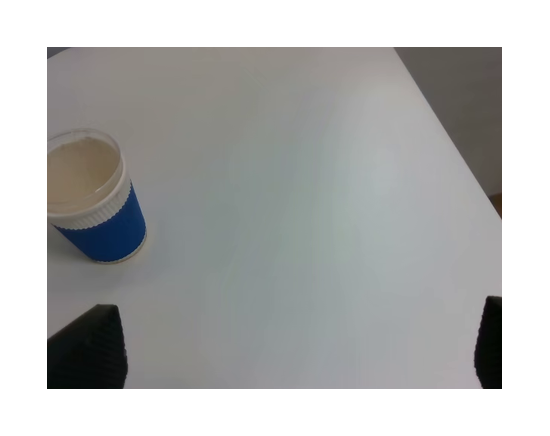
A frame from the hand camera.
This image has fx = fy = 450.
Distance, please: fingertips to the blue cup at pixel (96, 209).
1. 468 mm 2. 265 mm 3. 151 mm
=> 2.
